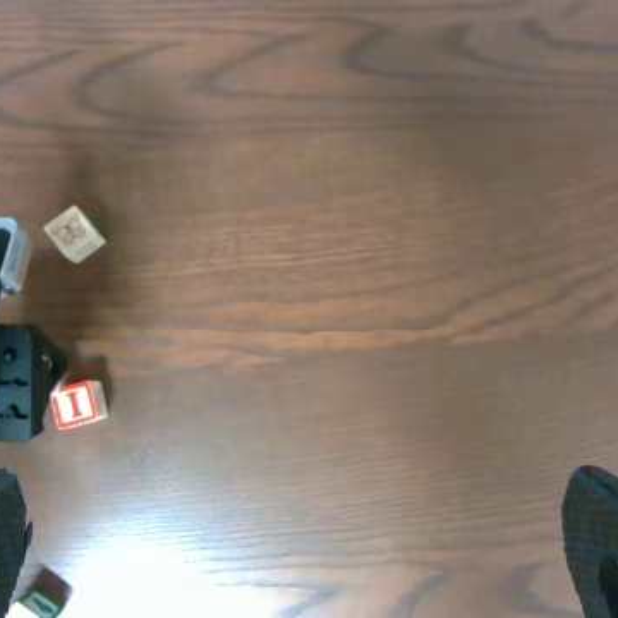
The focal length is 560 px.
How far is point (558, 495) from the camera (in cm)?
44.9
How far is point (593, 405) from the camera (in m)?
0.459
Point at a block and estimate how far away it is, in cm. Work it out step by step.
Position in the image: (72, 232)
Edges: (59, 215), (89, 255)
Apparent span = √((89 - 59)² + (255 - 215)²) = 50 px
Real span ≈ 3.7 cm
Depth = focal length × real span / apparent span = 560 × 3.7 / 50 = 41.4 cm
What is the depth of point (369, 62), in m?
0.493
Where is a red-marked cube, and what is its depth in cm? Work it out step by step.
Position in the image: (79, 405)
Edges: (54, 410), (104, 397)
Apparent span = √((104 - 54)² + (410 - 397)²) = 52 px
Real span ≈ 3.7 cm
Depth = focal length × real span / apparent span = 560 × 3.7 / 52 = 39.8 cm
